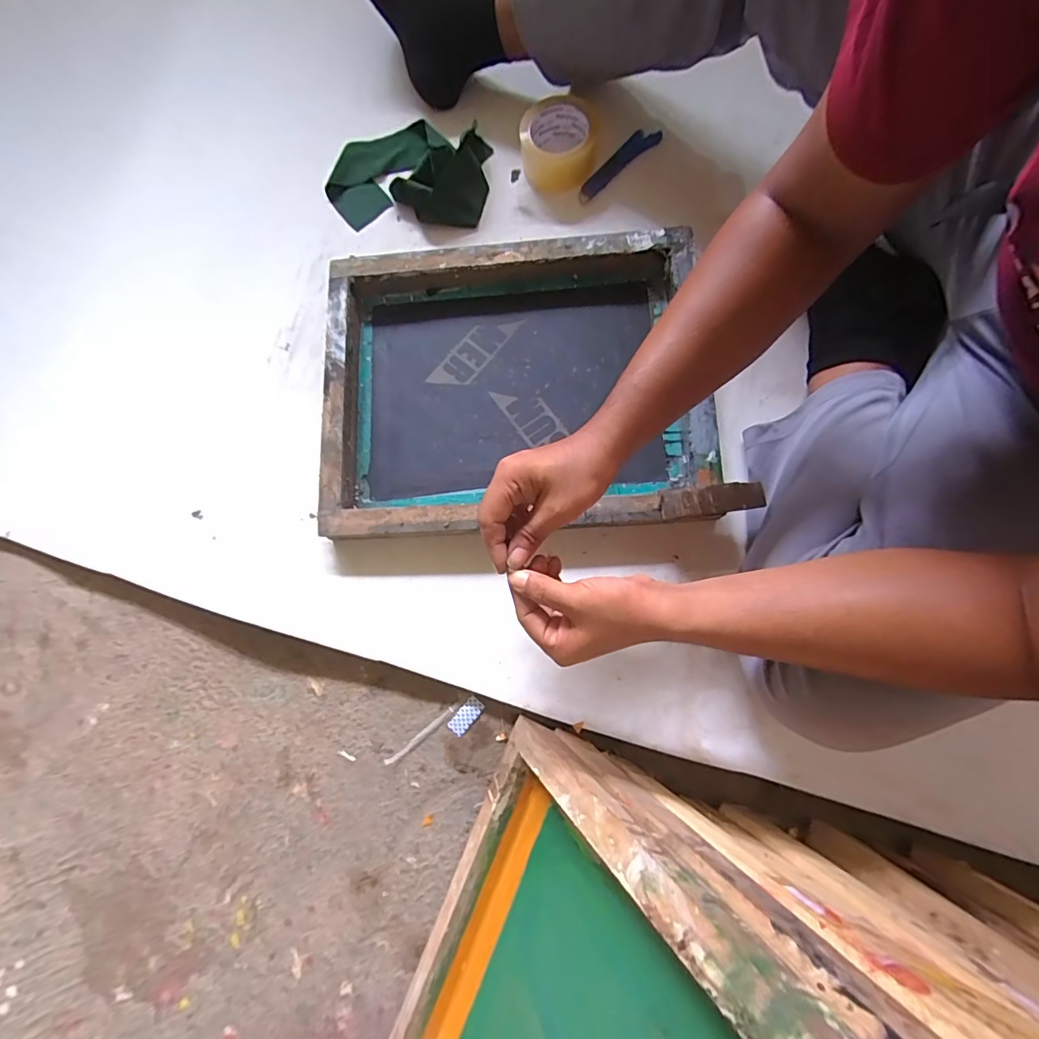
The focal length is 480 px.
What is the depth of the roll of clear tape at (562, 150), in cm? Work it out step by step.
Opposite edges: (557, 95), (557, 194)
True size ≈ 13.2 cm
Size in pixels = 194 - 95 = 99 px
Distance = focal length · true size / size in pixels = 480 · 13.2 / 99 = 64.0 cm
